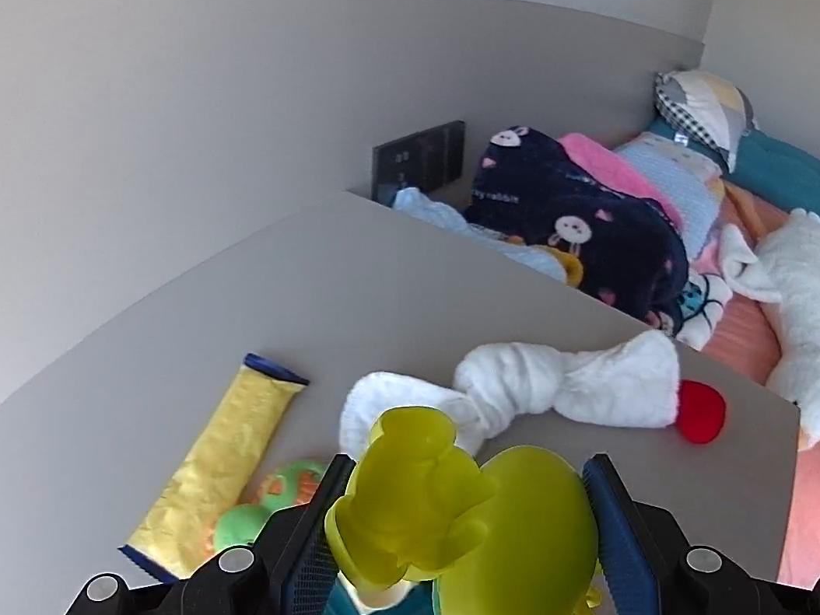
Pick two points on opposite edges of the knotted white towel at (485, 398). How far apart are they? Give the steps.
Real size ≈ 20.1 cm
Edges: (340, 420), (678, 370)
Apparent size = sqrt((678 - 340)^2 + (420 - 370)^2) = 342 px
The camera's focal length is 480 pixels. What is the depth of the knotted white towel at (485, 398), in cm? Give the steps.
Distance = focal length * real size / apparent size = 480 * 20.1 / 342 = 28.2 cm
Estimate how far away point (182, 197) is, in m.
0.313
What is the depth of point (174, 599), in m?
0.067
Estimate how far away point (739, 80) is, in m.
2.057
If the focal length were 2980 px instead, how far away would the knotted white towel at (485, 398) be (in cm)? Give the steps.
Distance = focal length * real size / apparent size = 2980 * 20.1 / 342 = 175.1 cm
